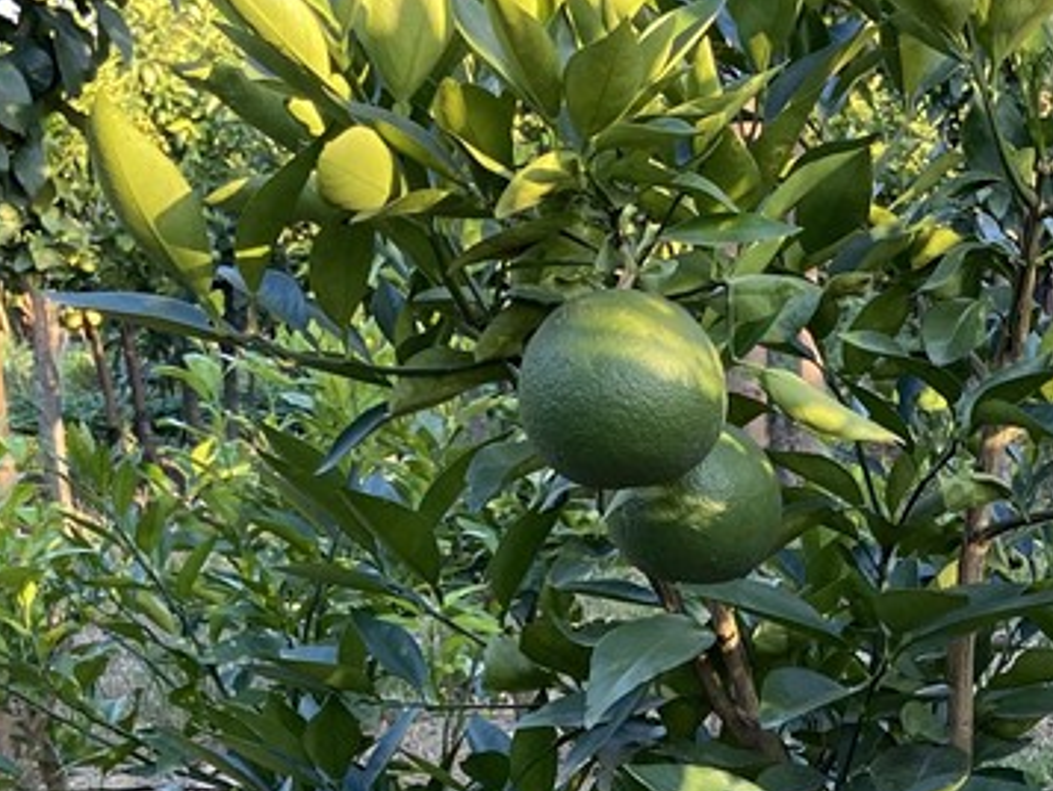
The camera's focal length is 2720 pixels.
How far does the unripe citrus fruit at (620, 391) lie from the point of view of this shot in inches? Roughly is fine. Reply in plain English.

32 inches.

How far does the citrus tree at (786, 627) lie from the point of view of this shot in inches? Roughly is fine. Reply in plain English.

41 inches.

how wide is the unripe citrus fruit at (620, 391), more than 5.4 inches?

no

